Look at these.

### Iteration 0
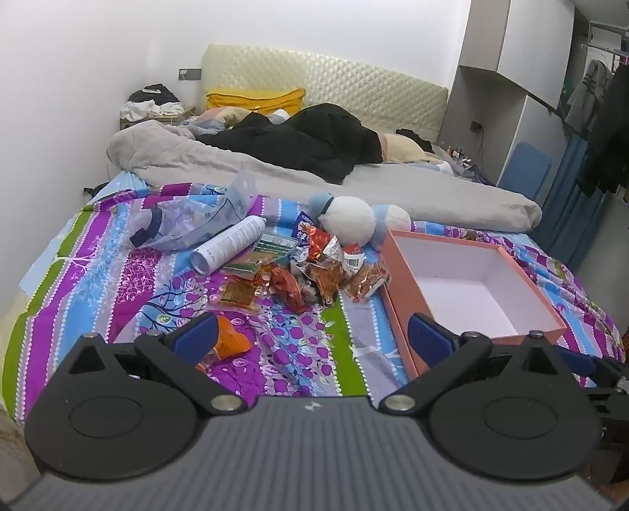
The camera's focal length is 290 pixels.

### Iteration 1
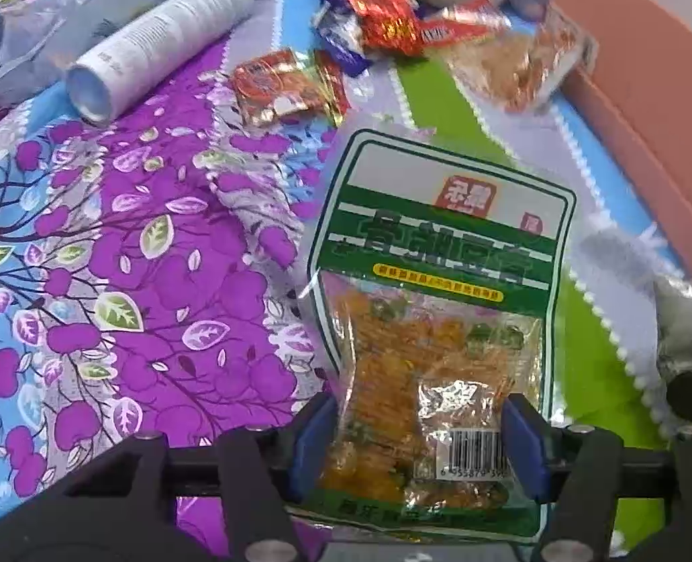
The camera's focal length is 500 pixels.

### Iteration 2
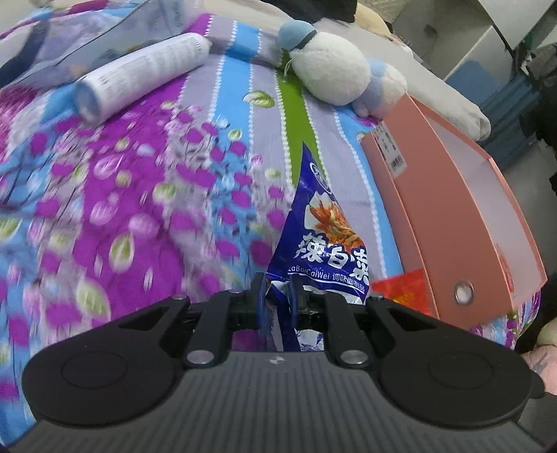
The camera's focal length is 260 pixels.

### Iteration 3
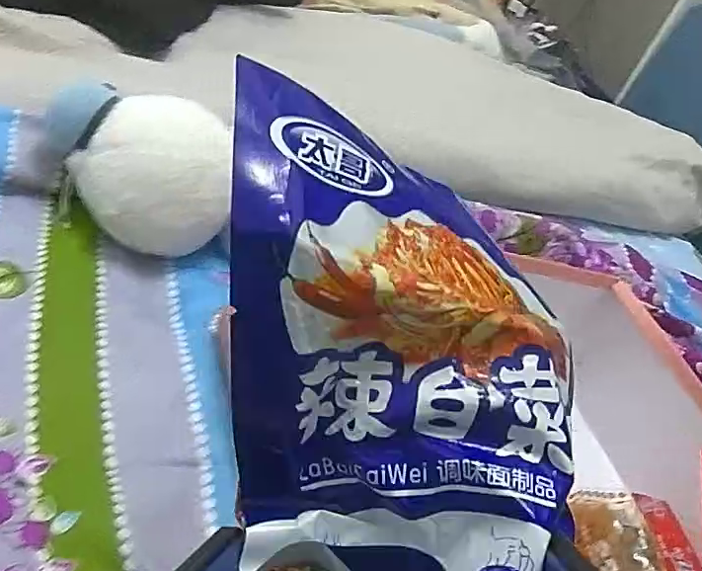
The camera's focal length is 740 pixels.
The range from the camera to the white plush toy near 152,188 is 553 mm.
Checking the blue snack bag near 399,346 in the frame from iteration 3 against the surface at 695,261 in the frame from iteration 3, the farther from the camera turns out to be the surface at 695,261 in the frame from iteration 3.
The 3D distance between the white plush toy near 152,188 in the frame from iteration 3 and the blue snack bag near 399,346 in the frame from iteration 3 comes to 449 mm.
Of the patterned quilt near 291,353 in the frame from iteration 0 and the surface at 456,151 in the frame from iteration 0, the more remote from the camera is the surface at 456,151 in the frame from iteration 0.
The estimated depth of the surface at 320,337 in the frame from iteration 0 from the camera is 489 mm.
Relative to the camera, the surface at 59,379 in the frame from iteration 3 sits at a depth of 462 mm.
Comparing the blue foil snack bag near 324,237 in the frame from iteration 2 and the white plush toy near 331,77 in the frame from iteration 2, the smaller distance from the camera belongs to the blue foil snack bag.
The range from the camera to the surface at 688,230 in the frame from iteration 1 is 246 mm.
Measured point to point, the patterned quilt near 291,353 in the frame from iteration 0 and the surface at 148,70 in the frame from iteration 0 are 2255 mm apart.
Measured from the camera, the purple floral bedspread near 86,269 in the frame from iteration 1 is 248 mm away.
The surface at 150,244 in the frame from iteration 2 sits 175 mm from the camera.
